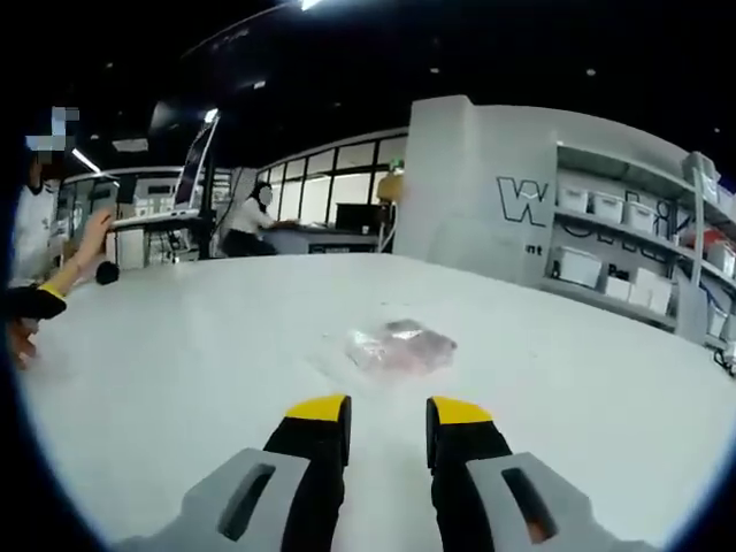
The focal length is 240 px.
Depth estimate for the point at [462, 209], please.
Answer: 231.6 centimetres
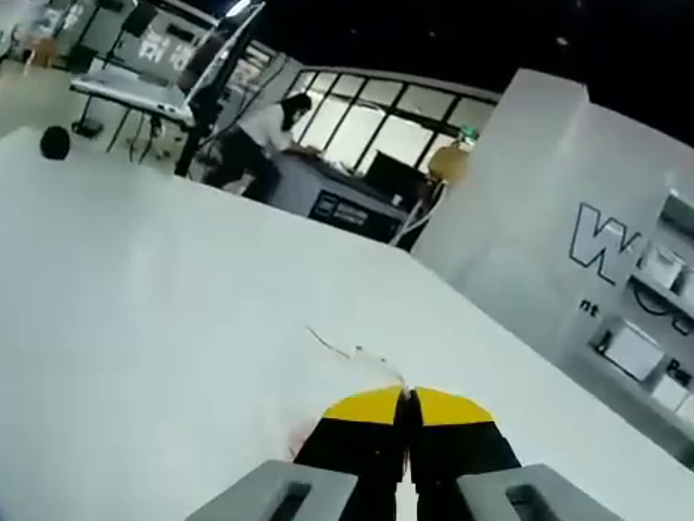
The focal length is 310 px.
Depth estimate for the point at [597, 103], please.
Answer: 185.0 centimetres
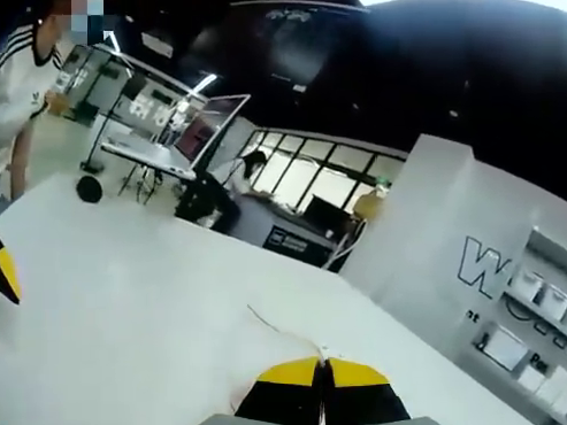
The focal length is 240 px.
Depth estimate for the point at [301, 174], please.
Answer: 503.6 centimetres
